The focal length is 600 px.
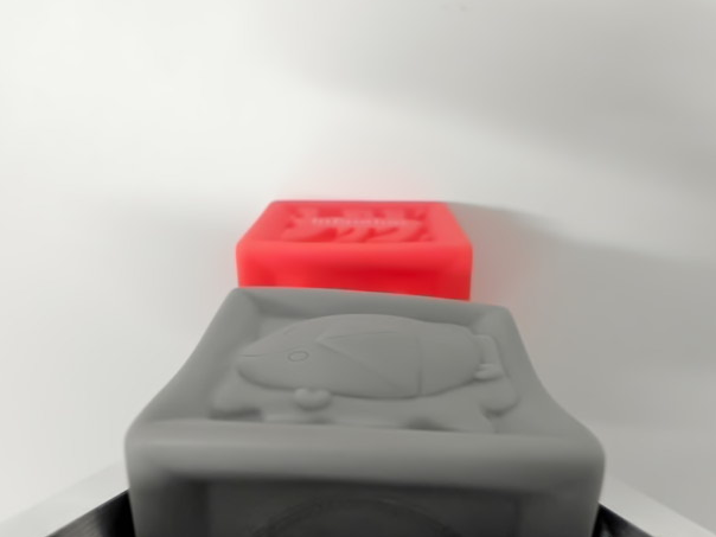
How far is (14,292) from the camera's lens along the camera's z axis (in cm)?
19.2

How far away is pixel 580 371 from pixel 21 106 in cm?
18.9

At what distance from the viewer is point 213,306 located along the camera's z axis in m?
0.192

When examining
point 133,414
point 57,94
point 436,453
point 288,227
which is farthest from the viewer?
point 133,414

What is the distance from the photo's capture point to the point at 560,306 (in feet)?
0.623

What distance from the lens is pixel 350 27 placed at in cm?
16.9

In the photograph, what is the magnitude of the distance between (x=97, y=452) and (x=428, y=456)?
17.2 centimetres

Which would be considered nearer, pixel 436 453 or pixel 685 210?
pixel 436 453

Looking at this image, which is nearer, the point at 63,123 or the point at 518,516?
the point at 518,516

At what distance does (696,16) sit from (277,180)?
0.127 metres

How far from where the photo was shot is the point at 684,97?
0.564 feet

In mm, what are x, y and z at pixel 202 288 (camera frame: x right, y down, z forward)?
(-49, 6, 190)

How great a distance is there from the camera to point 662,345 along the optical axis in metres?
0.193

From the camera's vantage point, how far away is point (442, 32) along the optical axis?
169mm

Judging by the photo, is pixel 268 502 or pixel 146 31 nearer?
pixel 268 502

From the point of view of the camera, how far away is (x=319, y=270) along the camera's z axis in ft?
0.441

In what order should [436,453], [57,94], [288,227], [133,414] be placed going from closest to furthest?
[436,453] < [288,227] < [57,94] < [133,414]

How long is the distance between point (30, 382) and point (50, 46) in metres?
0.106

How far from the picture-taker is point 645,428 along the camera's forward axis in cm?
20.1

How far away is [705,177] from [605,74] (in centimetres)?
4.4

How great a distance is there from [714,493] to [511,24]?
0.564 feet

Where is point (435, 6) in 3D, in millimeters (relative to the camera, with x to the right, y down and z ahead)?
(21, -72, 167)

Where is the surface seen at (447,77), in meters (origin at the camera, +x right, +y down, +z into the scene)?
(0.026, -0.055, 0.172)
